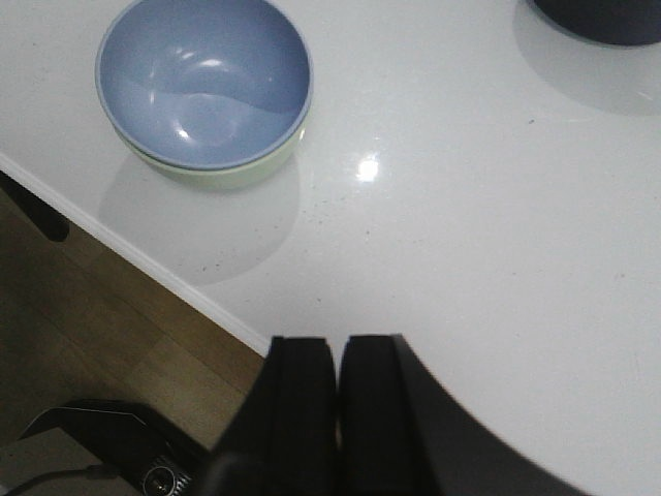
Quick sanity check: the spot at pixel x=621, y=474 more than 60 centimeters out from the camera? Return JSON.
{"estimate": false}
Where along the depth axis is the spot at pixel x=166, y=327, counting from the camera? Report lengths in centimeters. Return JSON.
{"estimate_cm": 115.8}
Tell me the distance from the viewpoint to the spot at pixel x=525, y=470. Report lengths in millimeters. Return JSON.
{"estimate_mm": 70}
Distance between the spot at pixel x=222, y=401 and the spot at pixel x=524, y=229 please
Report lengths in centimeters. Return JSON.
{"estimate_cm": 88.7}
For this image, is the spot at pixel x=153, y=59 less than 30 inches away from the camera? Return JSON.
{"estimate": true}
